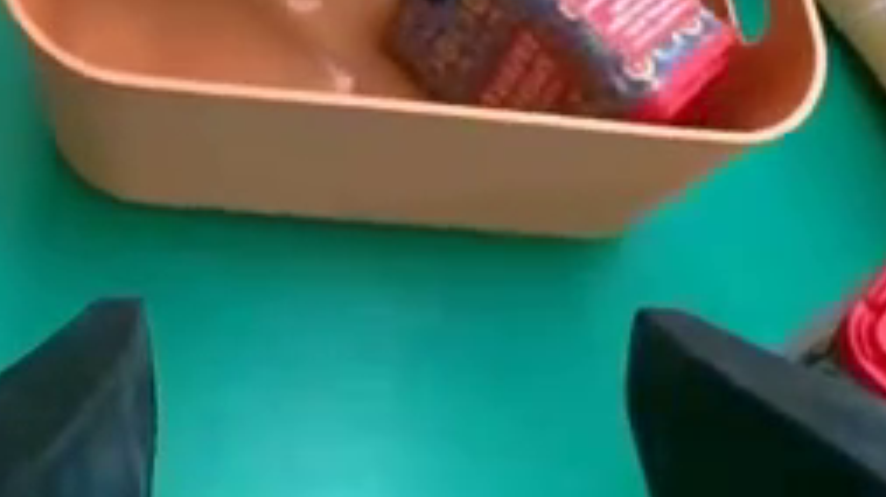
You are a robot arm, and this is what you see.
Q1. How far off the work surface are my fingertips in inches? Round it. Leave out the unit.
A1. 7

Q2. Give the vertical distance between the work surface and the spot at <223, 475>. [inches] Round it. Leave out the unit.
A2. 0

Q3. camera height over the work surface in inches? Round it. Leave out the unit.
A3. 11

